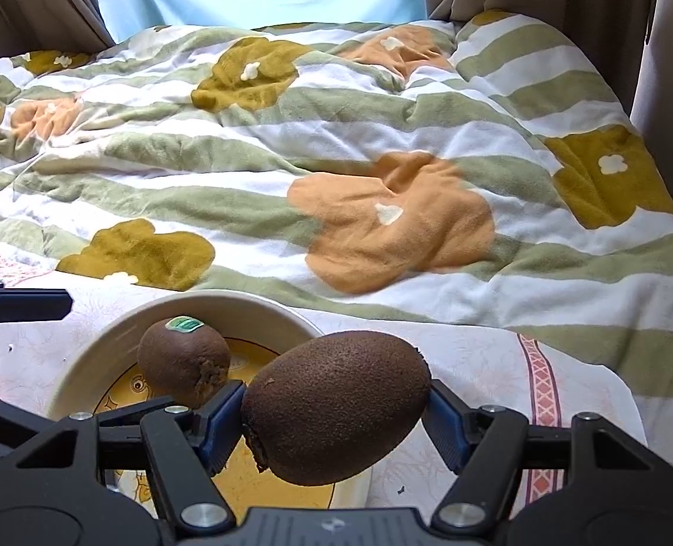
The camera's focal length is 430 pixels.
1. Identify whichever of the spot at column 102, row 113 and the spot at column 459, row 460 lies farther from the camera.
spot at column 102, row 113
2. Range to the spot at column 325, row 223? (Unit: centimetres) No need to be exact. Leave out the unit.
57
3. depth of the spot at column 598, row 387
(Unit: centimetres) No need to be exact. Leave out the unit.
24
